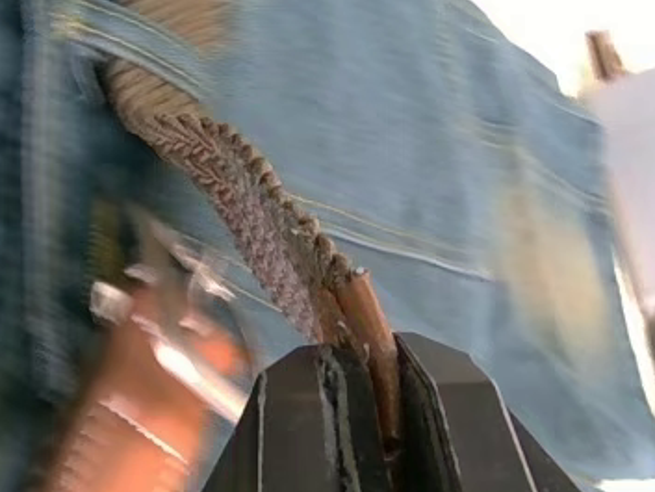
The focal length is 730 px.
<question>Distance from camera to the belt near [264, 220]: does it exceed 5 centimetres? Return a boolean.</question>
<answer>true</answer>
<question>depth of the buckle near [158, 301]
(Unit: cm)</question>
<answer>roughly 13.5 centimetres</answer>
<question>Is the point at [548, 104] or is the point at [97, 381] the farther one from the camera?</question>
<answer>the point at [548, 104]</answer>
